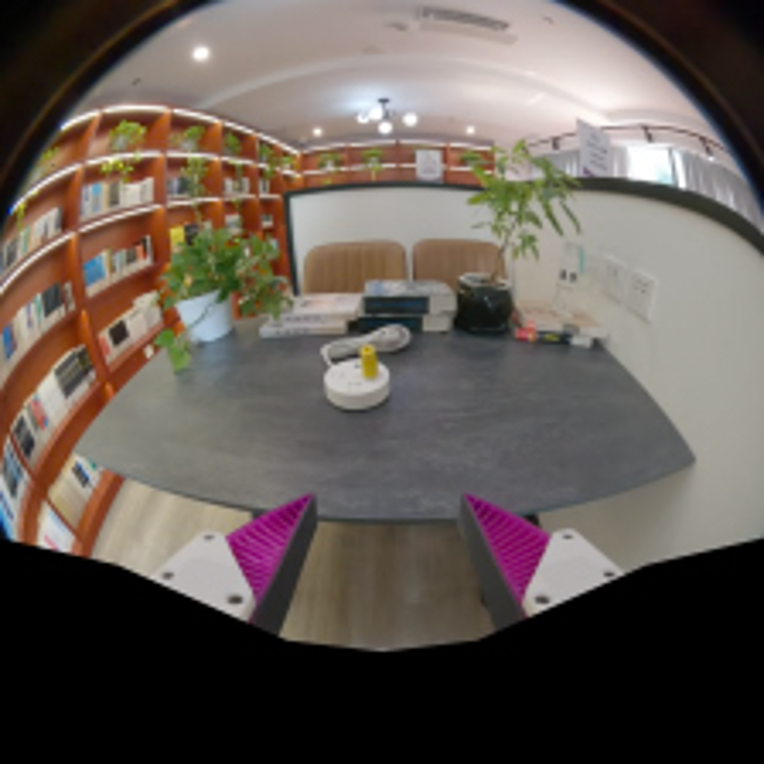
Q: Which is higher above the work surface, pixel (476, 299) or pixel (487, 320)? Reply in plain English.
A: Of pixel (476, 299) and pixel (487, 320), pixel (476, 299) is higher.
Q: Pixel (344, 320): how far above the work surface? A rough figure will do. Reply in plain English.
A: Pixel (344, 320) is 0.03 meters above the work surface.
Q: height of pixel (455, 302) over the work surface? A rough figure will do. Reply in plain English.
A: Relative to the work surface, the height of pixel (455, 302) is 0.07 meters.
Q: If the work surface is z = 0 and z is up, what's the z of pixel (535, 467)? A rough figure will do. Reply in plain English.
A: Measured up from the work surface, pixel (535, 467) is at 0.00 meters.
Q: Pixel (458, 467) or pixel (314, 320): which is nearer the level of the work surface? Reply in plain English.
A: Of pixel (458, 467) and pixel (314, 320), pixel (458, 467) is lower.
